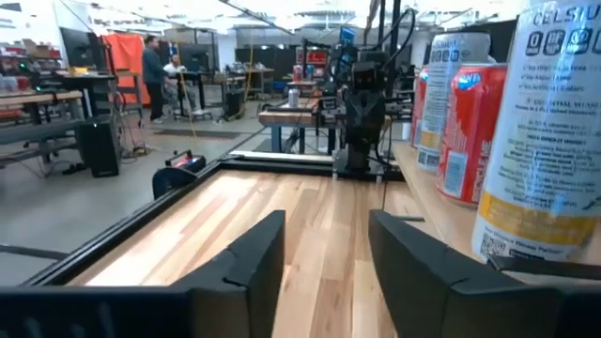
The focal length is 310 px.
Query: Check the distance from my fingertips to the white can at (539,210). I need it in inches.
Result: 4.9 inches
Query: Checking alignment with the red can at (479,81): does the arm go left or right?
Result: right
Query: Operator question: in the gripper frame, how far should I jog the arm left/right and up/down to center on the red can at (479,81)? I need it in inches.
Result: right: 5.1 inches, up: 1.6 inches
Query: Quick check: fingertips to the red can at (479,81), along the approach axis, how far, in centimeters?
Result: 15.3 centimeters
